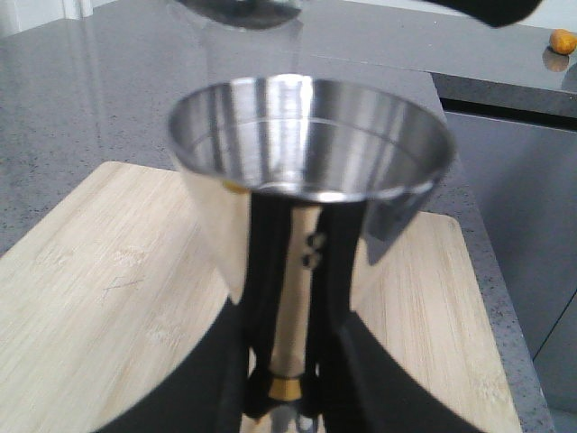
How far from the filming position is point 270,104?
120 mm

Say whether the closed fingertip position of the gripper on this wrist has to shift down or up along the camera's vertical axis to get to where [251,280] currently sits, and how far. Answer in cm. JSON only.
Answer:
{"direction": "up", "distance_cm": 1.9}

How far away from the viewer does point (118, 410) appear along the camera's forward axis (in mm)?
189

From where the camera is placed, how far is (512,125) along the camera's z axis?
2.462ft

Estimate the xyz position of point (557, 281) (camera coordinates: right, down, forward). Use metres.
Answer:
(0.534, 0.166, 0.894)

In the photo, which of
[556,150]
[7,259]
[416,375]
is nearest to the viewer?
[416,375]

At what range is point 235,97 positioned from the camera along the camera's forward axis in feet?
0.379

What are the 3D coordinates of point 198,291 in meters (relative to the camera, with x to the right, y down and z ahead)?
(-0.050, 0.052, 0.248)

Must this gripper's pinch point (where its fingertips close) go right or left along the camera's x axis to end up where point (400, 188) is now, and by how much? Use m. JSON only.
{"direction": "right", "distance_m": 0.029}

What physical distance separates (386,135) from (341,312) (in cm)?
5.7

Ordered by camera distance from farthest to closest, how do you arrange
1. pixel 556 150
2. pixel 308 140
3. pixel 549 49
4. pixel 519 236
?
pixel 549 49 > pixel 519 236 > pixel 556 150 > pixel 308 140

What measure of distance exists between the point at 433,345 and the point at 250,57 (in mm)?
564

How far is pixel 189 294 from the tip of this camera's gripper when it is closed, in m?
0.143

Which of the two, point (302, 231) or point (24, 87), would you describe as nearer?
point (302, 231)

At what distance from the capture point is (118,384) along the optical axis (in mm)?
199

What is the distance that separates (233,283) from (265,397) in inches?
0.83

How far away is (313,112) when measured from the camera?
12.4cm

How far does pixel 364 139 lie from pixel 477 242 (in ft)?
0.856

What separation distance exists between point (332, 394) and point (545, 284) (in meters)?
0.983

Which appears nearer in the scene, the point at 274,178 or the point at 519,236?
the point at 274,178

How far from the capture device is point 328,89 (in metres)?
0.123

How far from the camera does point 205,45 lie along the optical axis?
72.0 cm

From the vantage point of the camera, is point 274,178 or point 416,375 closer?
point 274,178

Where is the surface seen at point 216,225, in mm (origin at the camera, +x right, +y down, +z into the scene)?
(-12, 5, 76)

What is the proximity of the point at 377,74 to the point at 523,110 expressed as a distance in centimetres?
25.9

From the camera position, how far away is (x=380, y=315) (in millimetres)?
247

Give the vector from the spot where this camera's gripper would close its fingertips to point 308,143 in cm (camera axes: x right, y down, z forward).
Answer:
(0.6, -4.9, 1.1)
